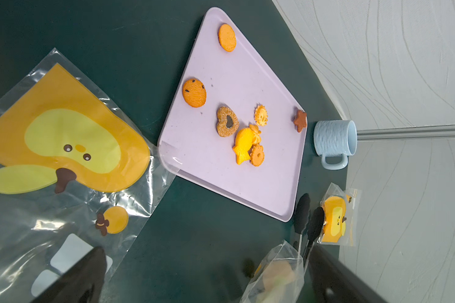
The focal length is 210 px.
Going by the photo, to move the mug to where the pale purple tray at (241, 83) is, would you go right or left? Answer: Left.
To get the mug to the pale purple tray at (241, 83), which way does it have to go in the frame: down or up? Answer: Up.
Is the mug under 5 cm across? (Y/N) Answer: N.
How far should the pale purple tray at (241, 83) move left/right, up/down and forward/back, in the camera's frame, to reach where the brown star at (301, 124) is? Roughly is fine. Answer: Right by 17 cm, down by 6 cm and forward by 12 cm.
